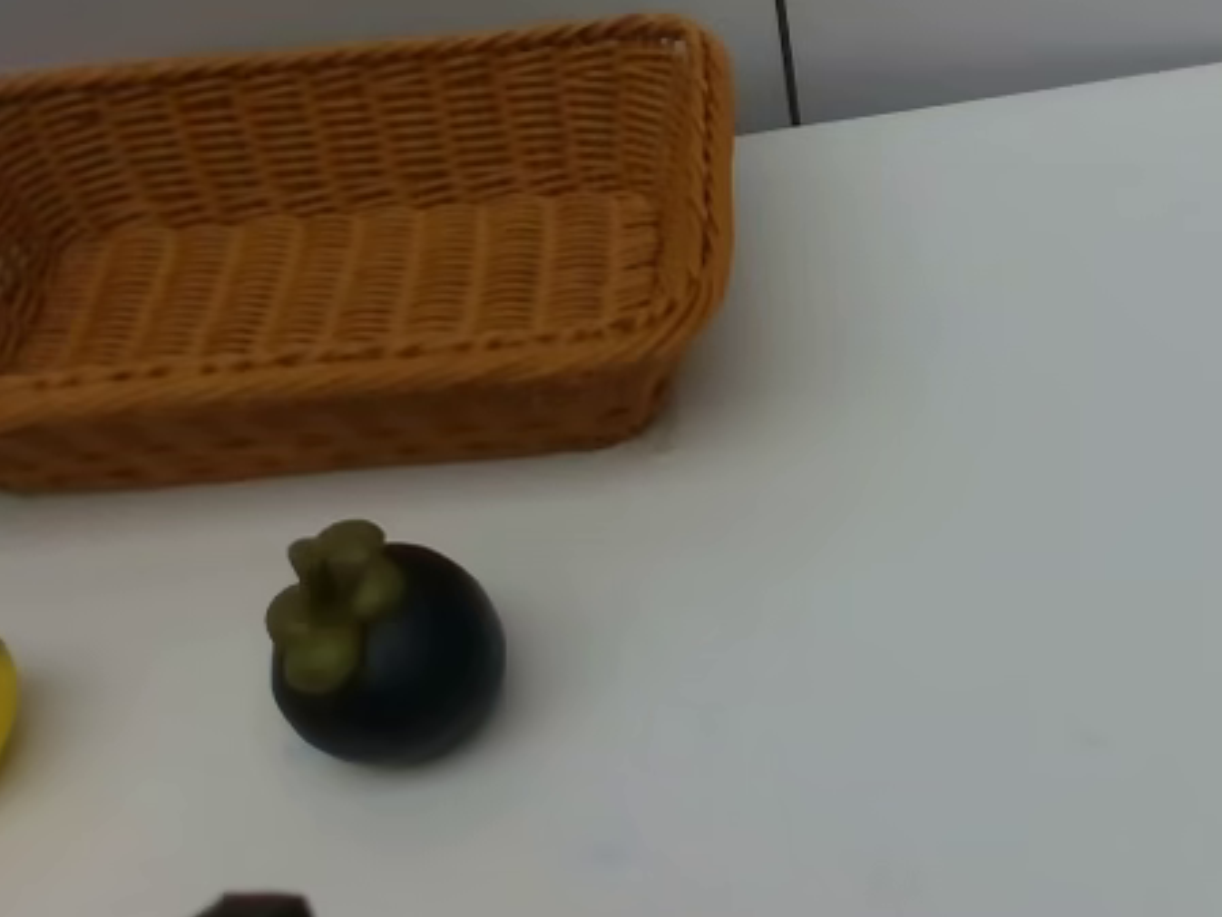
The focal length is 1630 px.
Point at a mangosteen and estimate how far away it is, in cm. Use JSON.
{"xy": [385, 632], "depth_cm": 44.3}
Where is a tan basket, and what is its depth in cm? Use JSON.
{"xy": [398, 251], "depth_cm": 64.3}
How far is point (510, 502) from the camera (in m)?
0.553
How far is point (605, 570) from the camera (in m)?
0.527
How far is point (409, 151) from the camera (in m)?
0.649
